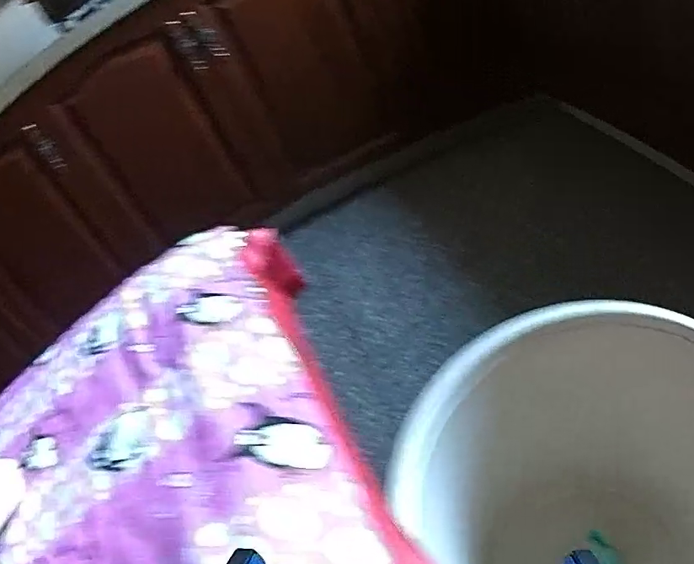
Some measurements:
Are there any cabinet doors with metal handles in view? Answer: Yes, there are.
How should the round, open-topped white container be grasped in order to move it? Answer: Grip it by its rim and keep it upright so that nothing inside falls out.
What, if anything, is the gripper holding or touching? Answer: Unclear; its tips are apart, with patterned fabric near one.
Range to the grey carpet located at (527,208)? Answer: about 1.159 metres
